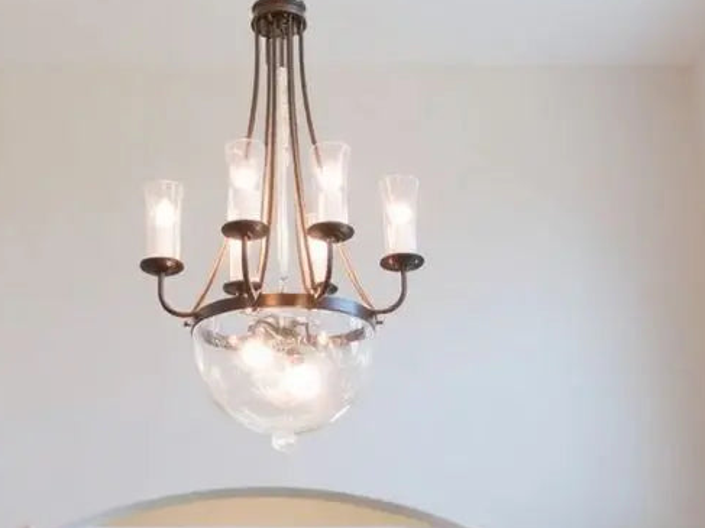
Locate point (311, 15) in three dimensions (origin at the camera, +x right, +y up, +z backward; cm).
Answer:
(-18, 107, -554)

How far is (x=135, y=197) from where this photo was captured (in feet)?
18.6

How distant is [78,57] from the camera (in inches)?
228

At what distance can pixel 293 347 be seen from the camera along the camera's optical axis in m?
2.80

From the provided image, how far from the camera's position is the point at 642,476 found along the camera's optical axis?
533 centimetres

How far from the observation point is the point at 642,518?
526 centimetres

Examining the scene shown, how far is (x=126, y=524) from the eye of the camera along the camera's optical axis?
5.89 meters

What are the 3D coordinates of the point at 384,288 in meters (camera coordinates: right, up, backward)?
(0.14, -0.11, -5.53)

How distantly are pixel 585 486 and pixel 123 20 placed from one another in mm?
2778

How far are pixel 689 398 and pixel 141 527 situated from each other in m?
2.49

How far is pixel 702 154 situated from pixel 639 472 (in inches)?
59.0

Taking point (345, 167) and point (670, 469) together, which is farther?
point (670, 469)

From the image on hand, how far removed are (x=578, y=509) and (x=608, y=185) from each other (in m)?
1.48

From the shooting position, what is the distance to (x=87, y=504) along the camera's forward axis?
5155mm

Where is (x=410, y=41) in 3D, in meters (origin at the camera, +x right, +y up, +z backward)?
(0.25, 0.99, -5.77)

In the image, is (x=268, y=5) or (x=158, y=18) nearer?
(x=268, y=5)

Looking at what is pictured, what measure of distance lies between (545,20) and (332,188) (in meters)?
3.12

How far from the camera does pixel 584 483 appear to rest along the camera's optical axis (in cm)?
530

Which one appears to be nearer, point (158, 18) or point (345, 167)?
point (345, 167)

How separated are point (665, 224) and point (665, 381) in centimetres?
72

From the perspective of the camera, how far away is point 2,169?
18.6ft
